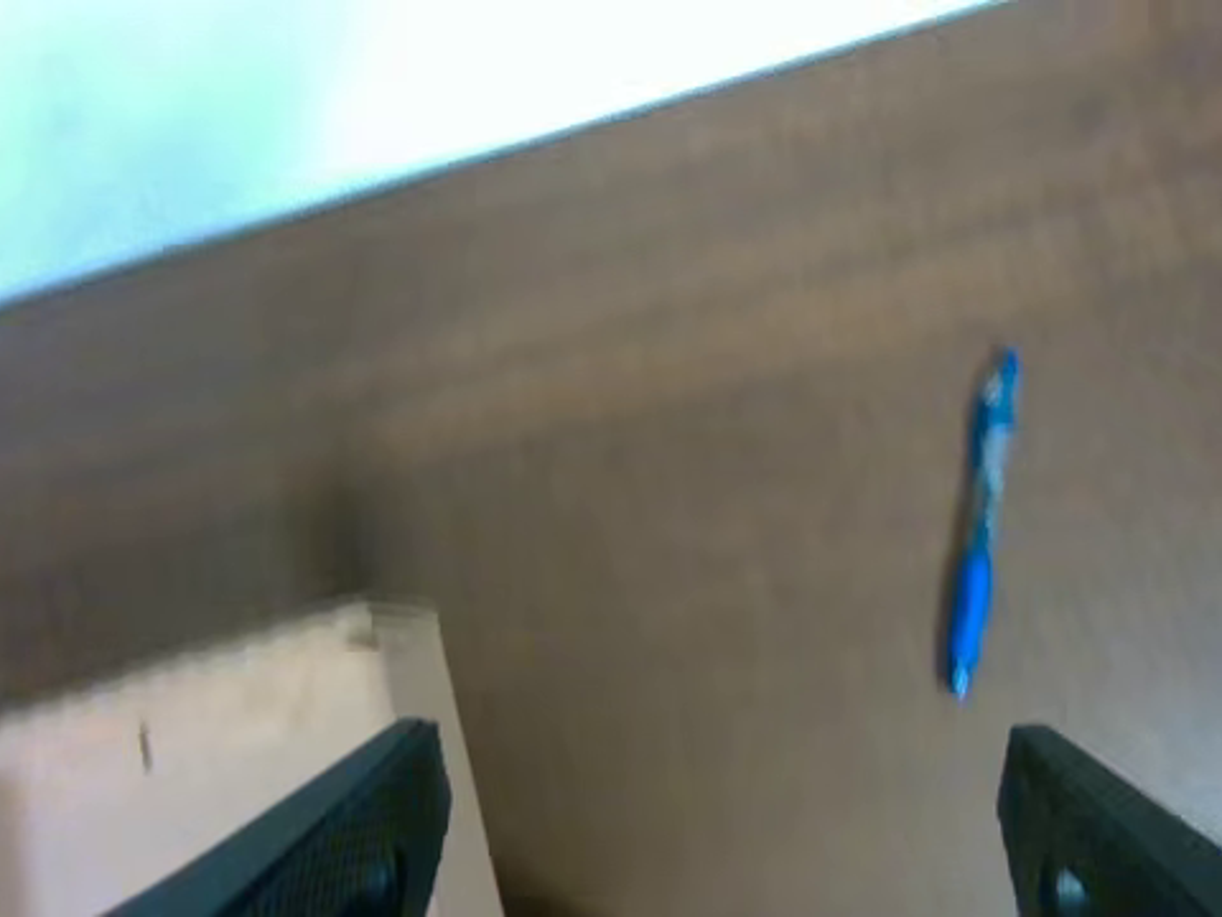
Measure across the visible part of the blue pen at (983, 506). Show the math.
True size ≈ 14.3 cm
Edges: (961, 697), (1001, 355)
Size in the image = √((1001 − 961)² + (697 − 355)²) = 344 px
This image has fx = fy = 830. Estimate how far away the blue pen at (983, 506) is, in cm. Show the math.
Depth = focal length × true size ÷ size in the image = 830 × 14.3 ÷ 344 = 34.5 cm
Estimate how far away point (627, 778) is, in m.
0.345
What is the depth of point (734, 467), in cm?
36.3
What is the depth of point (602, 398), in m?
0.378
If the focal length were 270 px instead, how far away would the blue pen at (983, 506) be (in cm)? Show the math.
Depth = focal length × true size ÷ size in the image = 270 × 14.3 ÷ 344 = 11.2 cm
